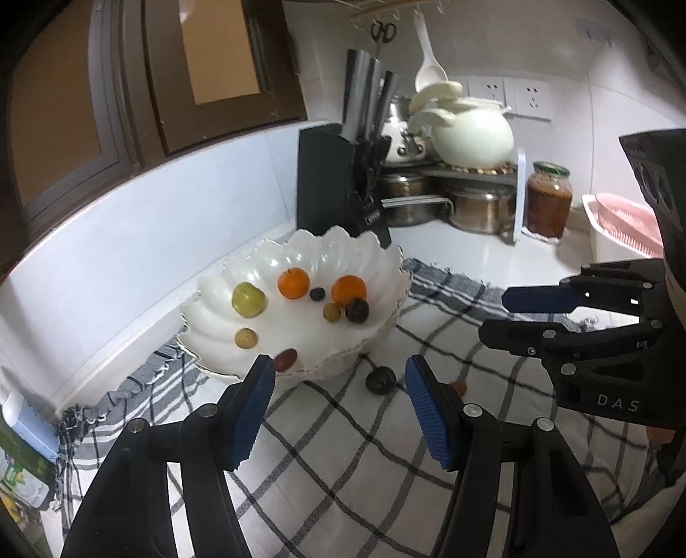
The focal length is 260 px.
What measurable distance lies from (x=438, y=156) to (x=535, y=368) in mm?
432

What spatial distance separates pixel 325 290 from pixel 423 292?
136 mm

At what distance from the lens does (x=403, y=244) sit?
0.472m

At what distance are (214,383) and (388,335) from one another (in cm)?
21.6

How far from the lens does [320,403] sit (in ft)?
0.789

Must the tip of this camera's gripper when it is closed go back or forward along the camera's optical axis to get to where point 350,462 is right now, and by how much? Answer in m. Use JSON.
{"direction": "forward", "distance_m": 0.055}

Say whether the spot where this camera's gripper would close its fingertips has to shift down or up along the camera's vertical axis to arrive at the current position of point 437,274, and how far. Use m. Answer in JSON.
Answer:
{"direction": "up", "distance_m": 0.060}

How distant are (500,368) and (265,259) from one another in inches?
14.31

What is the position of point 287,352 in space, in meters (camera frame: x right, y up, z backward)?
(-0.056, -0.066, -0.275)

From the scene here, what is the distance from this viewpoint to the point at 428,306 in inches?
12.80

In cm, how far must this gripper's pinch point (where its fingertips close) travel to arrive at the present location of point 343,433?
12.1

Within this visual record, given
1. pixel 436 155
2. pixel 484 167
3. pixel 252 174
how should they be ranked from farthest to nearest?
1. pixel 436 155
2. pixel 252 174
3. pixel 484 167

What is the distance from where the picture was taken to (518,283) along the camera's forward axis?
32.4cm

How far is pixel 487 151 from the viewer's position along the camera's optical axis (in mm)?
342

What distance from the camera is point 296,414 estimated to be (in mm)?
234

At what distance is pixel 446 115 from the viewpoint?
0.290 meters

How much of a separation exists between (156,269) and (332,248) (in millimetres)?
280

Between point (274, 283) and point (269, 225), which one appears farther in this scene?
point (269, 225)

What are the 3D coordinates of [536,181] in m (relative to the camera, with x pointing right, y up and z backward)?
(0.374, 0.210, -0.365)

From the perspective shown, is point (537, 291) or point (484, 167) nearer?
point (537, 291)

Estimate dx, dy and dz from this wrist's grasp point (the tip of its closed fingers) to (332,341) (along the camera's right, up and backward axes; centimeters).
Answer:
(-0.9, -2.2, -16.8)

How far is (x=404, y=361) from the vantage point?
0.864 ft

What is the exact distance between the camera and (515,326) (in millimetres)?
119

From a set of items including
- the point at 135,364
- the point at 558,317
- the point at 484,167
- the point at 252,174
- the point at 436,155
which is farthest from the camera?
the point at 436,155

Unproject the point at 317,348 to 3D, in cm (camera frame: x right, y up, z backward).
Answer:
(-2.5, -6.4, -29.3)

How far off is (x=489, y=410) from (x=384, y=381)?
0.343 ft

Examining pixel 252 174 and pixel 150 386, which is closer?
pixel 150 386
